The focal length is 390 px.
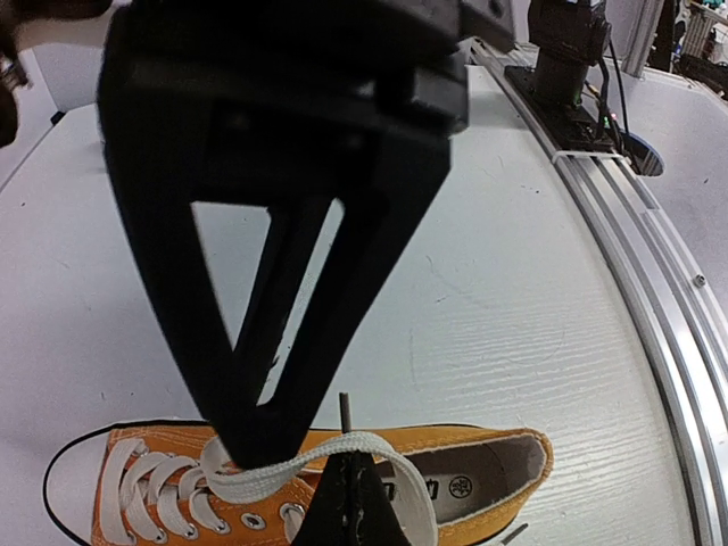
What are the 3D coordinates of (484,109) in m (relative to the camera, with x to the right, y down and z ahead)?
(0.154, -0.186, 0.419)

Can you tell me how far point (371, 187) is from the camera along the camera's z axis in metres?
0.068

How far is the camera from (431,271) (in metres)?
0.269

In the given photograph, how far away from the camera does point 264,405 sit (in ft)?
0.256

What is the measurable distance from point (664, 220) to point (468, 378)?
0.253m

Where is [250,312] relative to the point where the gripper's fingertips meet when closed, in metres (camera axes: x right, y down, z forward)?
(-0.029, -0.039, 0.010)

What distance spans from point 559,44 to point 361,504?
1.437 ft

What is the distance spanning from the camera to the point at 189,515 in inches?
4.92

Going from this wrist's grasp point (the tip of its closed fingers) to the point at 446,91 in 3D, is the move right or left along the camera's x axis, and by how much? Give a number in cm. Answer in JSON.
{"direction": "right", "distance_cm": 1.7}

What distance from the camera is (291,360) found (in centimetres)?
7.9

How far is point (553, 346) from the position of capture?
0.226 m

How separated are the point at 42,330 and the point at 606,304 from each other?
44.2cm

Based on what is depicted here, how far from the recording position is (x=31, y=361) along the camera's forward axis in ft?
0.739

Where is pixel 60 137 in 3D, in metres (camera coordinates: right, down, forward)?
(-0.456, -0.200, 0.460)

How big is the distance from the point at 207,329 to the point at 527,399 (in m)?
0.204

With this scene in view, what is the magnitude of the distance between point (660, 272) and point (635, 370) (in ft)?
0.302

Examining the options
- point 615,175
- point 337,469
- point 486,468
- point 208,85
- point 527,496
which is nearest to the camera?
point 208,85

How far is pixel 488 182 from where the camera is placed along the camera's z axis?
33.0 centimetres

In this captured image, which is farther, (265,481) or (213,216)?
(213,216)

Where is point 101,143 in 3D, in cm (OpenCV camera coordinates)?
(-33.6, -16.2, 42.3)

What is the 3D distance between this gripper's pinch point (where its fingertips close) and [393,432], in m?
0.070

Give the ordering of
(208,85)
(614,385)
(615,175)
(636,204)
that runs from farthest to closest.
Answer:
(615,175), (636,204), (614,385), (208,85)

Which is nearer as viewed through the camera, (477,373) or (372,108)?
(372,108)

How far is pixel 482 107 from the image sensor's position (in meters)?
0.421

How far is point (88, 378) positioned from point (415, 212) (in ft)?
0.854

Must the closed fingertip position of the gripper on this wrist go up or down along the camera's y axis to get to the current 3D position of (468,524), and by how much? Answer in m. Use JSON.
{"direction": "down", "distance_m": 0.042}

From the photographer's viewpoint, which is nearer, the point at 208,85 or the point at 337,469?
the point at 208,85
